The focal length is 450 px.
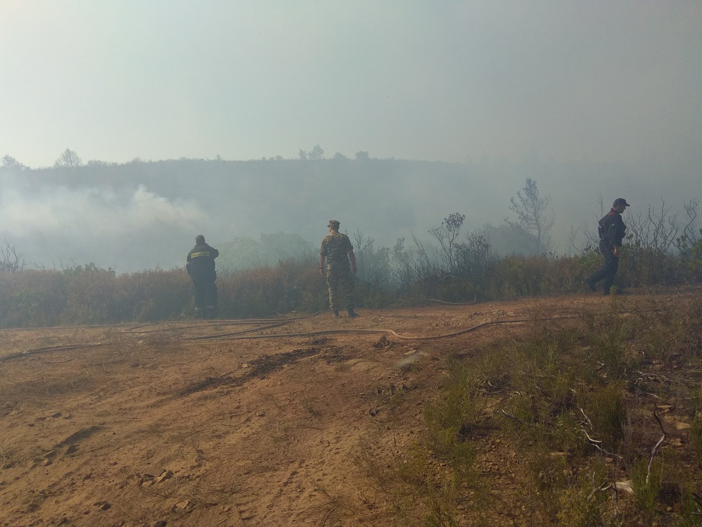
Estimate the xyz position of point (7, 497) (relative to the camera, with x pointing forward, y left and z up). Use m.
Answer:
(2.96, 2.25, -1.53)

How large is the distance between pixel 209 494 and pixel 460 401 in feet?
6.16

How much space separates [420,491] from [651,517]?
3.58 feet

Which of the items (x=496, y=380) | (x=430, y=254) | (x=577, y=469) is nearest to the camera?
(x=577, y=469)

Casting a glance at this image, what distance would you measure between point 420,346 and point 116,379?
12.7ft

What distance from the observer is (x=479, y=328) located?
6.71m

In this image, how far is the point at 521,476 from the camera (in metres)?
2.58

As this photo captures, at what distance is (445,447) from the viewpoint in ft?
9.57

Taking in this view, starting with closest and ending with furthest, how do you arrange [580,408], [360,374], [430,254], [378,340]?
[580,408], [360,374], [378,340], [430,254]

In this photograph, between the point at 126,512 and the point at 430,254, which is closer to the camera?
the point at 126,512

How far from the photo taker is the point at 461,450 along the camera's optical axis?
2.75 m

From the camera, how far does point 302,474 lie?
9.62 ft

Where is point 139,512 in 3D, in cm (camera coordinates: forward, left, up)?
(265, 124, -146)

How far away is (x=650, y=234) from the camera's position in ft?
35.1

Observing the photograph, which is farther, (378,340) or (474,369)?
(378,340)

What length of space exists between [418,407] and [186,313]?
900 cm

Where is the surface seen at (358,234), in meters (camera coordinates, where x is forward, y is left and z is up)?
(15.37, -0.26, 0.98)

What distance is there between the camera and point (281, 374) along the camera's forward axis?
5289 millimetres

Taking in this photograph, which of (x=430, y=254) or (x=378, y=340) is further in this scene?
(x=430, y=254)

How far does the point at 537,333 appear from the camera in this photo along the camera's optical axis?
5020 mm

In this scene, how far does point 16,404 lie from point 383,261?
13131 mm

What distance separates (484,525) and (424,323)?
578cm

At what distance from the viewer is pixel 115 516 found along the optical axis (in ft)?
8.68
